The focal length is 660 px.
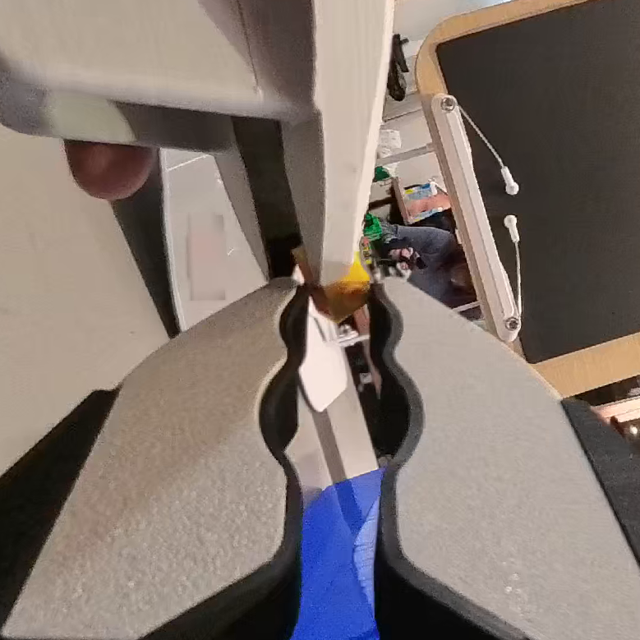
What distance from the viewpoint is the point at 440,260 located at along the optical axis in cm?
246.9

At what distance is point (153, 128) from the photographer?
0.132 m

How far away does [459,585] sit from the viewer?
2.70 inches

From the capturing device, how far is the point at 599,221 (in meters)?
0.564

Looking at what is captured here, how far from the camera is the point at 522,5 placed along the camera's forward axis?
1.850ft

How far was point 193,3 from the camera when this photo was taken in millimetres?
94
